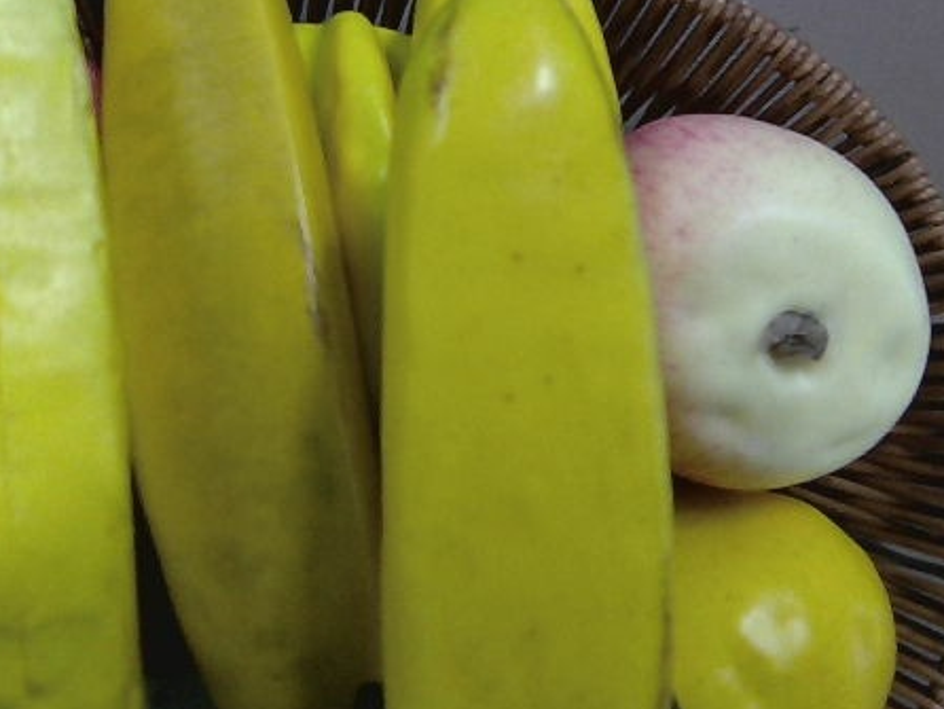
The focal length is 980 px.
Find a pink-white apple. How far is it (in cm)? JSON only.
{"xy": [782, 257], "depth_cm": 18.7}
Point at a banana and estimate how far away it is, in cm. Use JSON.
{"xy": [528, 468], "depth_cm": 10.6}
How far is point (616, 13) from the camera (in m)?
0.23
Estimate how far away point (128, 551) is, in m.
0.14
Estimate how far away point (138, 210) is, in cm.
15.2
